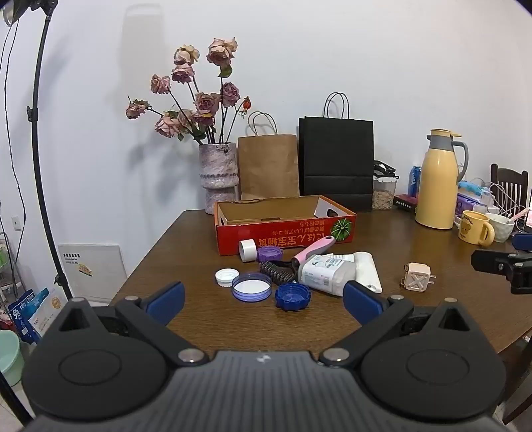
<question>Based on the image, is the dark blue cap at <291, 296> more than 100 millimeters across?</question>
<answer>no</answer>
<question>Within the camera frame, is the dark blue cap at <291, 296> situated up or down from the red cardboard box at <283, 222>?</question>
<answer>down</answer>
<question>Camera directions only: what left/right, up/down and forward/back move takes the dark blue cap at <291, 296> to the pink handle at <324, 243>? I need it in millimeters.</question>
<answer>right 79, up 70 and forward 119</answer>
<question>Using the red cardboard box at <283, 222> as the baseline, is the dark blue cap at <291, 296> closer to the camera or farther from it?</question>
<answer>closer</answer>
